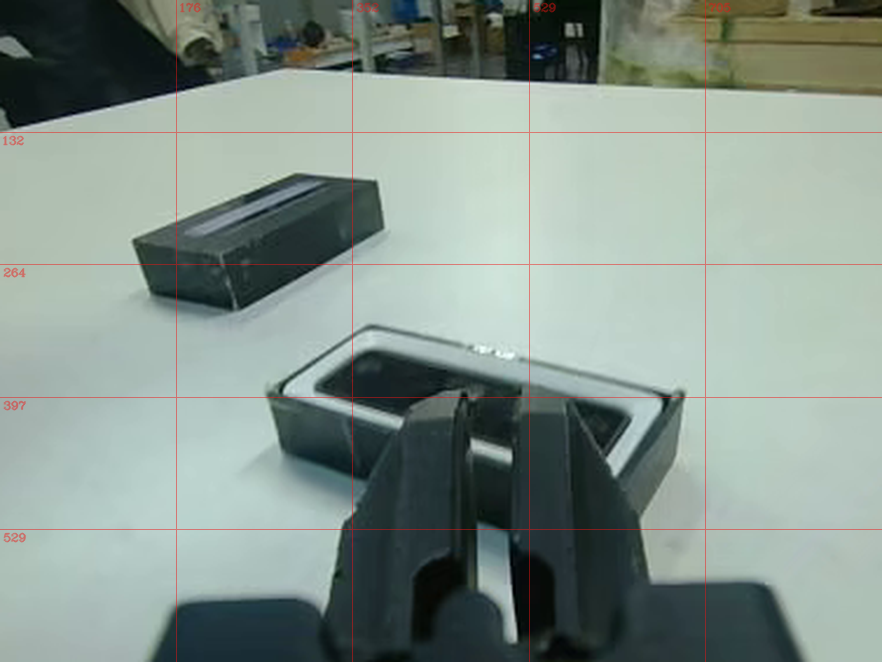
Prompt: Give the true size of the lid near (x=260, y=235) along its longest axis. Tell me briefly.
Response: Roughly 12.3 cm at its longest.

